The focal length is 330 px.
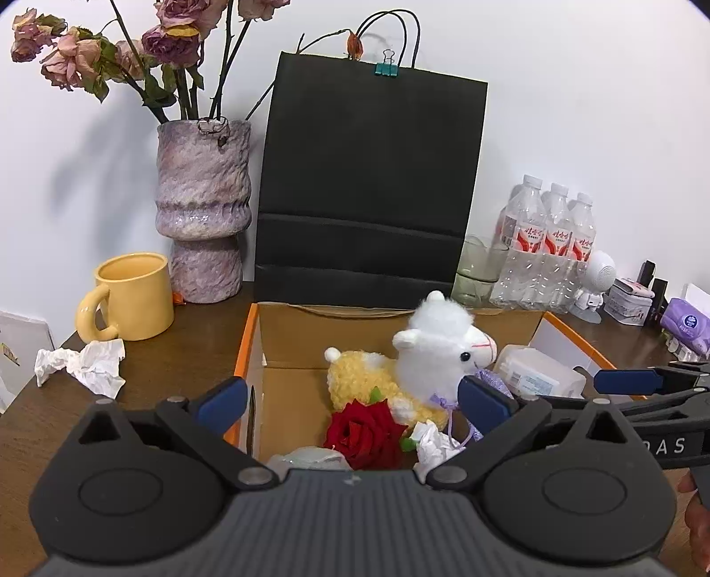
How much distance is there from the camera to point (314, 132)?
34.2 cm

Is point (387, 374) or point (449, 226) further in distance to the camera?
point (449, 226)

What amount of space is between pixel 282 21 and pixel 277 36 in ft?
0.091

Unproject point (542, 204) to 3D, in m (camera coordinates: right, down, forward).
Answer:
(0.323, -0.159, 0.482)

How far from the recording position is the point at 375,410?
216 millimetres

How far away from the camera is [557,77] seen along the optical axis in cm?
39.4

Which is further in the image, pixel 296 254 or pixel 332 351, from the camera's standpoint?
pixel 296 254

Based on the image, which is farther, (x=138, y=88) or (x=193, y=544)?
(x=138, y=88)

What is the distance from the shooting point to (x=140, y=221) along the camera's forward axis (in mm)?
469

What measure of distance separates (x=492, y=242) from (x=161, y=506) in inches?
22.55

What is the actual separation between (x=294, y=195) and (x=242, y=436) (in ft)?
0.921

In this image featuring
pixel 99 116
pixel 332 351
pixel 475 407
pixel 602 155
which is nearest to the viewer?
pixel 475 407

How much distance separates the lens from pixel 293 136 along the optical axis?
34.0 centimetres

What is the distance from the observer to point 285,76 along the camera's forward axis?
0.311 metres

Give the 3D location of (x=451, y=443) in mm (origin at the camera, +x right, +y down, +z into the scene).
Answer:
(67, 98, 203)

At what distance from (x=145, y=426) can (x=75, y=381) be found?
278 mm

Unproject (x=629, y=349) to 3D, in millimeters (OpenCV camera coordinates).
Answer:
(492, 92, 432)

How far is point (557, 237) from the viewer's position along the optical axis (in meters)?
0.468

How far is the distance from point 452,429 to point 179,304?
37.1 cm

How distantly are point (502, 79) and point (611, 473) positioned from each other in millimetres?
557

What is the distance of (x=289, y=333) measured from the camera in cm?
30.5

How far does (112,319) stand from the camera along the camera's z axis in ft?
0.986

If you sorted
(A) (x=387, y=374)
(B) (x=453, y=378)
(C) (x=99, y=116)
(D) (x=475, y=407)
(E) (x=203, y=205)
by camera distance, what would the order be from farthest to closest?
(C) (x=99, y=116)
(E) (x=203, y=205)
(A) (x=387, y=374)
(B) (x=453, y=378)
(D) (x=475, y=407)
